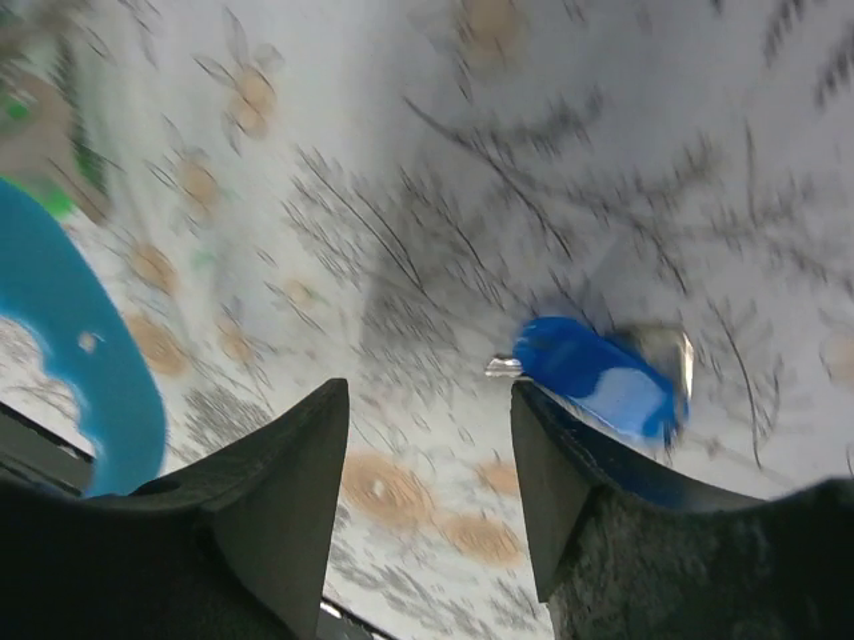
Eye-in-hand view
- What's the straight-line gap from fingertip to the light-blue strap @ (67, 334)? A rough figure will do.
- About 0.10 meters
